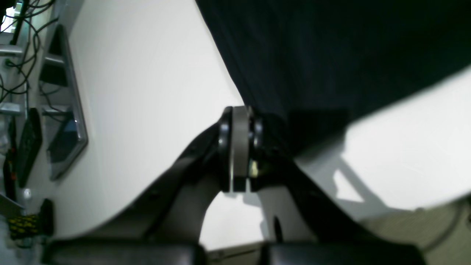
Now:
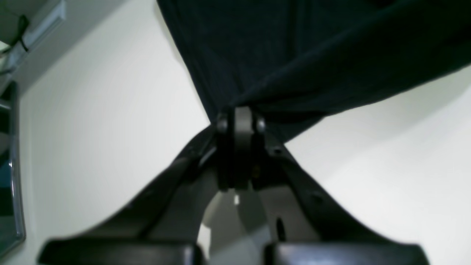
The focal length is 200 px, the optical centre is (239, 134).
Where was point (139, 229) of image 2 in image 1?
on the gripper
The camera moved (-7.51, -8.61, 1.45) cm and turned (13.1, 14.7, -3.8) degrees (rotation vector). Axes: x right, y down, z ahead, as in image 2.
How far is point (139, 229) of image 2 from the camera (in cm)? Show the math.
Match in image 1: it moves with the camera, so can't triangulate
Depth by eye ≈ 5.0 cm
